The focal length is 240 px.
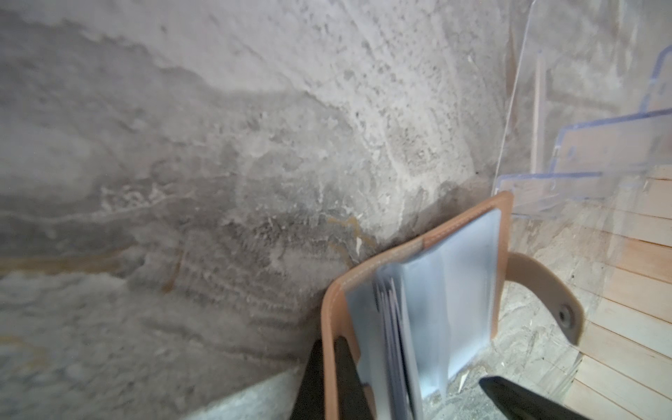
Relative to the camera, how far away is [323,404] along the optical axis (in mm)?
64

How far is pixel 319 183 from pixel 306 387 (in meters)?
0.06

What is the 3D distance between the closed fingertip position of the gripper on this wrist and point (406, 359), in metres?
0.03

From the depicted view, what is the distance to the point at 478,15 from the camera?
0.10 meters

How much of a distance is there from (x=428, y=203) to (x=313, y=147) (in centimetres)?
6.5

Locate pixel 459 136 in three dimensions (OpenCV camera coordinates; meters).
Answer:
(0.060, -0.034, 0.110)

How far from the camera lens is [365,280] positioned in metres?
0.10

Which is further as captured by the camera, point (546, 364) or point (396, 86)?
point (546, 364)

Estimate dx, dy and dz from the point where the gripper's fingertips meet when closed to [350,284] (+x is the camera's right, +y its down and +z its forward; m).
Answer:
(0.008, -0.024, 0.001)

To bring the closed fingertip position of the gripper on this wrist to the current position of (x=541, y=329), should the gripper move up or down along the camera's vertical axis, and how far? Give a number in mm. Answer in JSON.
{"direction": "down", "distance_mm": 79}

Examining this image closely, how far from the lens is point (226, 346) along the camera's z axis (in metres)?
0.08

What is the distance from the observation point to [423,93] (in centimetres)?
9.2

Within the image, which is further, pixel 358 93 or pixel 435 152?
pixel 435 152

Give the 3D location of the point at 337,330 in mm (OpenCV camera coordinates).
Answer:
(3, 43, 94)

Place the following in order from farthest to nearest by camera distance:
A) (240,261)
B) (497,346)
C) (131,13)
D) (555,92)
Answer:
1. (497,346)
2. (555,92)
3. (240,261)
4. (131,13)

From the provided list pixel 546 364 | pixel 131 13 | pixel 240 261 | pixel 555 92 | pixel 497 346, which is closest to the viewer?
pixel 131 13

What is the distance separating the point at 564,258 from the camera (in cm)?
25.4

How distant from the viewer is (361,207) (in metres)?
0.09

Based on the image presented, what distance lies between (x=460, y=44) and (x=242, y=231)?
0.11m

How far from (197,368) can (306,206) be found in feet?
0.19

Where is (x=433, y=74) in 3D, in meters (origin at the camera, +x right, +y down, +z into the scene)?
(0.041, -0.052, 0.092)

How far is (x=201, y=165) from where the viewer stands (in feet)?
0.20

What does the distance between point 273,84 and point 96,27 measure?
0.115 feet

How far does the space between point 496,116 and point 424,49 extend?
0.204ft

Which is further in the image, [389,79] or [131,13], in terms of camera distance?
[389,79]

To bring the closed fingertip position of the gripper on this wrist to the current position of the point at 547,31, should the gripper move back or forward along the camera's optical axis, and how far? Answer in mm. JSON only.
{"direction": "forward", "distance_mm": 29}

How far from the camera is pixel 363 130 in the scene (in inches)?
3.25
